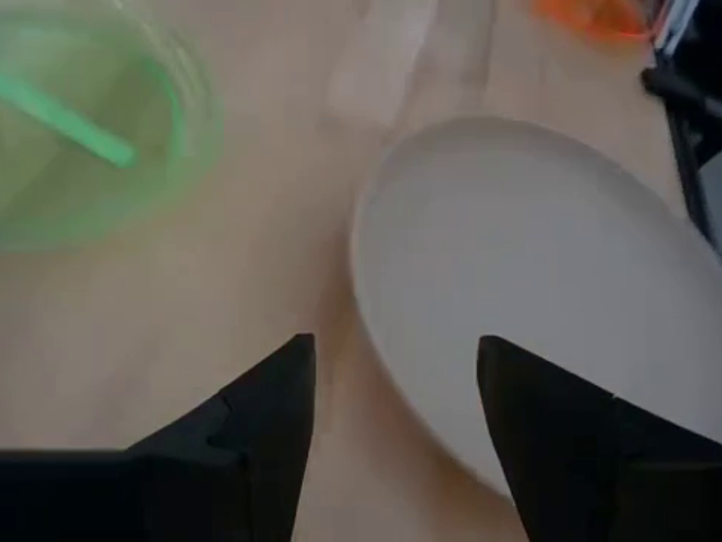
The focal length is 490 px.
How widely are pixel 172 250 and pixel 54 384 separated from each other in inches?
2.52

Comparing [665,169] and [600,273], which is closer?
[600,273]

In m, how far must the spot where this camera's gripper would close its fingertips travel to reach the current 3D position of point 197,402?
0.096

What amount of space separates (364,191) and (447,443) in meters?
0.112

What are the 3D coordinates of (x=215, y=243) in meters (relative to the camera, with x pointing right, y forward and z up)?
(-0.061, 0.205, 0.012)

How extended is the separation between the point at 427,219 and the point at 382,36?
0.469ft

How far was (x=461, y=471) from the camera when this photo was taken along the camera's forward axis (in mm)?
191

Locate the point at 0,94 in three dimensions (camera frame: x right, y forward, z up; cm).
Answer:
(-15.3, 20.5, 7.5)

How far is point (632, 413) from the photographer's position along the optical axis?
0.226 feet

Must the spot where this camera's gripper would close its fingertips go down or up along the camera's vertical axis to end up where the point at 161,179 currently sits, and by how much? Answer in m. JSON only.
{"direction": "up", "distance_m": 0.060}

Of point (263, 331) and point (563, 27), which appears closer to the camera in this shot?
point (263, 331)

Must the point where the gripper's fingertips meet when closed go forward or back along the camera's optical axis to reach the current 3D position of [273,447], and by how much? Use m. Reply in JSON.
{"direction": "back", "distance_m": 0.040}

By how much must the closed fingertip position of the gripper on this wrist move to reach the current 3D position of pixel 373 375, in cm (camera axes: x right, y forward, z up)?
(-0.5, 9.0, -2.2)

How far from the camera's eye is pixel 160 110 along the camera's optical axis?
22.8 centimetres

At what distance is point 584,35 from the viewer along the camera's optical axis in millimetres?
410

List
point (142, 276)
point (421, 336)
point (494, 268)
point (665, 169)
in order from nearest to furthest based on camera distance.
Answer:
point (142, 276)
point (421, 336)
point (494, 268)
point (665, 169)

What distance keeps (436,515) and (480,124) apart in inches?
7.86

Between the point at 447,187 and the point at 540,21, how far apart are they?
231 mm

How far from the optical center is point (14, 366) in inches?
6.27

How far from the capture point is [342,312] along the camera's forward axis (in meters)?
0.209

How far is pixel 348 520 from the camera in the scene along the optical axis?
0.559 ft

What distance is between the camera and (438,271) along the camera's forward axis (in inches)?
9.14

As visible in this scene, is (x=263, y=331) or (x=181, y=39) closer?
(x=263, y=331)

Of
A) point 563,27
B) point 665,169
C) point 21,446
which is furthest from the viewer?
point 563,27

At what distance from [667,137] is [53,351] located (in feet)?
1.365

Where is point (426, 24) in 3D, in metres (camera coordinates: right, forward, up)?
(0.045, 0.338, 0.170)

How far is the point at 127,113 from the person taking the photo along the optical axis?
22.1 centimetres
